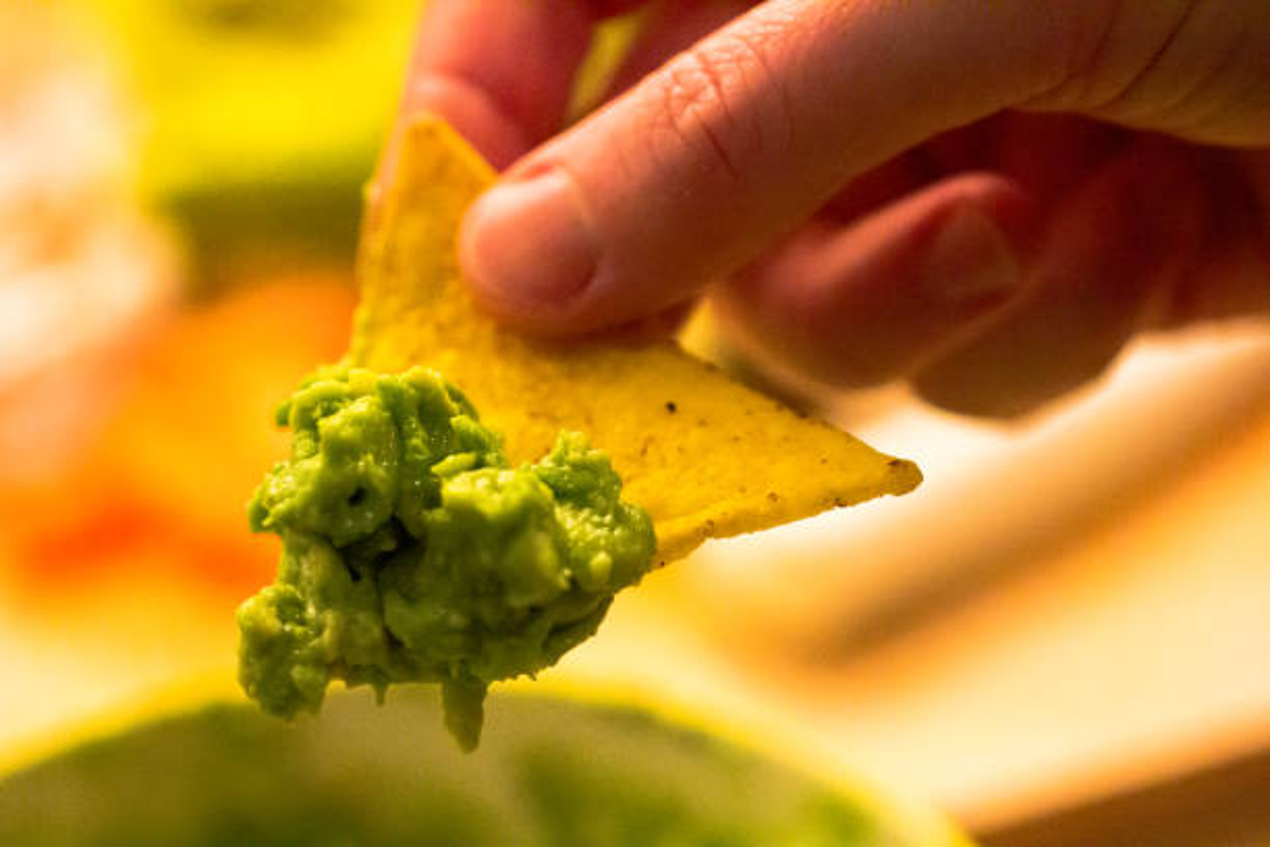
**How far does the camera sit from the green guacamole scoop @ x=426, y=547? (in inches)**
It's about 7.5 inches away.

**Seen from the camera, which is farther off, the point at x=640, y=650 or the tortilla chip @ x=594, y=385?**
The point at x=640, y=650 lies farther out.

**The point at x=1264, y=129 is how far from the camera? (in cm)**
It's about 22.2 centimetres away.

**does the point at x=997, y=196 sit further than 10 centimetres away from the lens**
yes

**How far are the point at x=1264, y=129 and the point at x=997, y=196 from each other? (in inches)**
About 1.8 inches apart.

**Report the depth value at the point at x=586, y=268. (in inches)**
Its depth is about 8.7 inches.

